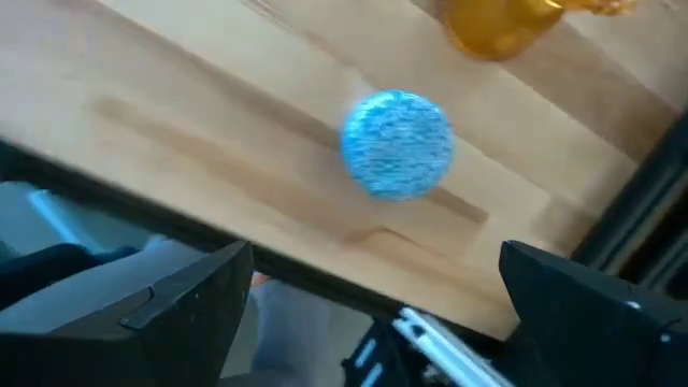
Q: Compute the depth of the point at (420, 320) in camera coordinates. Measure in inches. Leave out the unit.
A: 11.2
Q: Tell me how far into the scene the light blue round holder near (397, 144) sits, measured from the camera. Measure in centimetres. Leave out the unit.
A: 18.9
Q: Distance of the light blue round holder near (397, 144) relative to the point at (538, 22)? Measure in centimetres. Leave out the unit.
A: 11.3
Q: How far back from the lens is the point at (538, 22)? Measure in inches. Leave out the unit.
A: 8.0
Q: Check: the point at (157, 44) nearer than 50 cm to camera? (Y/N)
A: Y
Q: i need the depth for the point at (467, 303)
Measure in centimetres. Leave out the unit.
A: 29.3
